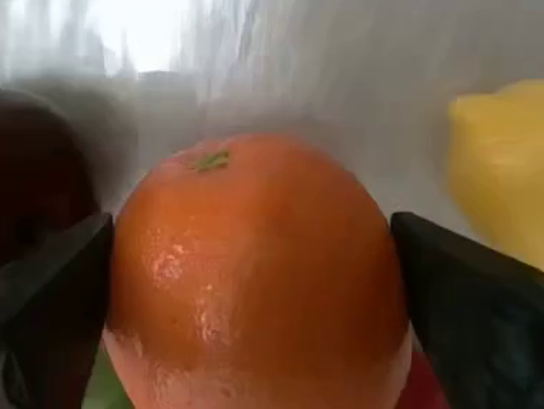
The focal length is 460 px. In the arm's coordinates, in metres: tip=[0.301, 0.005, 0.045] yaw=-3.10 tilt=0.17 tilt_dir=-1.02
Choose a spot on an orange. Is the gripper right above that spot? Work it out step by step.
Orange: at (248, 268)
Spot straight below the gripper: (253, 237)
Error right in the picture ~ -0.002 m
Error up in the picture ~ 0.007 m, after correcting for the viewing angle (in raw pixels, the point is below the landing spot)
Picture right, in the arm's axes = (cos(yaw), sin(yaw)) = (cos(-3.10), sin(-3.10)) = (-0.999, -0.042)
Picture up, in the arm's axes = (-sin(yaw), cos(yaw)) = (0.042, -0.999)
Move = error right * picture right + error up * picture up = -0.002 * (-0.999, -0.042) + 0.007 * (0.042, -0.999) = (0.002, -0.007) m
Target = tip + move = (0.301, 0.005) + (0.002, -0.007) = (0.303, -0.002) m
Length of the move = sqrt(0.002**2 + (-0.007)**2) = 0.007 m
Lined up (within 0.02 m)? 0.007 < 0.02, so yes
